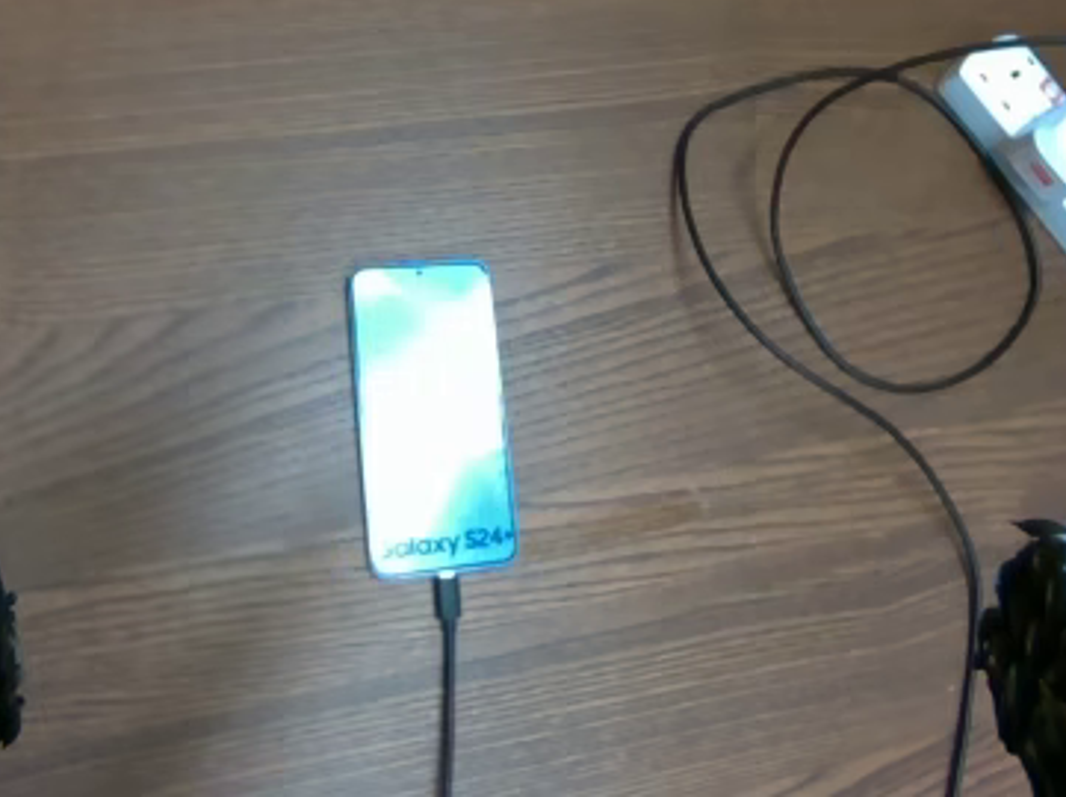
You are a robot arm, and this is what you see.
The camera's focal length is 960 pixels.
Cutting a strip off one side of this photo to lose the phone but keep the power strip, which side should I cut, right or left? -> Left
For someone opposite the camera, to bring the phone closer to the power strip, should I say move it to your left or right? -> Left
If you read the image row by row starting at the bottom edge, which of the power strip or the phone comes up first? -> The phone
